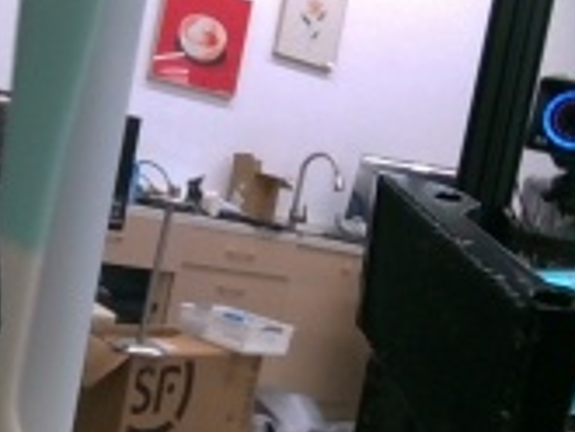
distance from camera to pixel column 158, row 102 - 3.38 meters
farther item, pixel column 182, row 315 vs pixel column 196, row 1 - pixel column 196, row 1
range pixel column 193, row 214 to pixel column 277, row 276 - 0.45 meters
